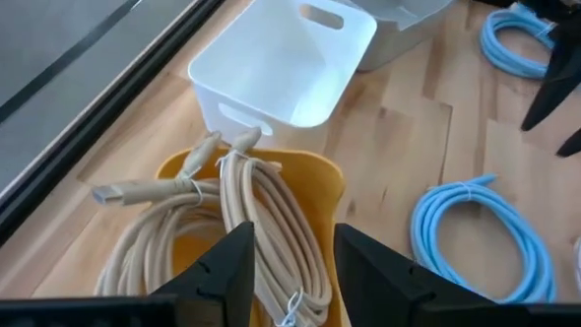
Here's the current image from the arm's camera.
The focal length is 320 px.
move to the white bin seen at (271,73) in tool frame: 8 millimetres to the left, 45 millimetres up and 337 millimetres forward
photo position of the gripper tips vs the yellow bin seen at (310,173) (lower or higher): Lower
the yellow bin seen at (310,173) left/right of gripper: Right
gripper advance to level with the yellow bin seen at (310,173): 158 millimetres
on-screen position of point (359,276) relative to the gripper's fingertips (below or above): Below
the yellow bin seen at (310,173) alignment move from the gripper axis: 24 millimetres to the right and 31 millimetres down
